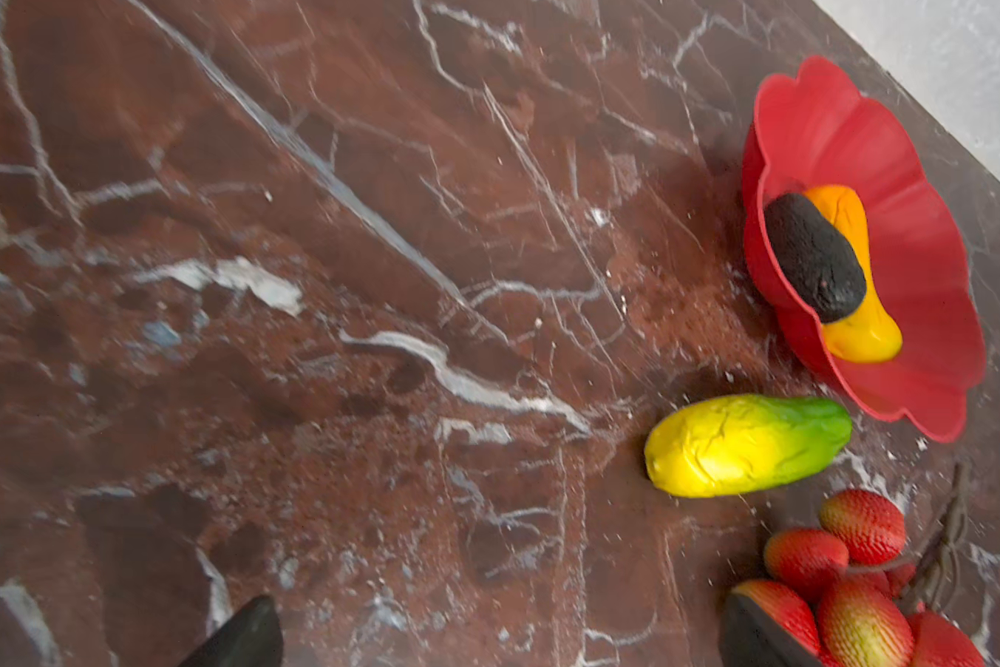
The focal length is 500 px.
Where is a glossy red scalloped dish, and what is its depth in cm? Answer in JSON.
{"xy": [824, 137], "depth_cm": 38.7}
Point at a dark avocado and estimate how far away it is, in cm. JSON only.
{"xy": [814, 254], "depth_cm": 29.8}
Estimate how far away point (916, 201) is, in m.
0.40
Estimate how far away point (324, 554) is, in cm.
18.3
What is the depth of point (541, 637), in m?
0.21
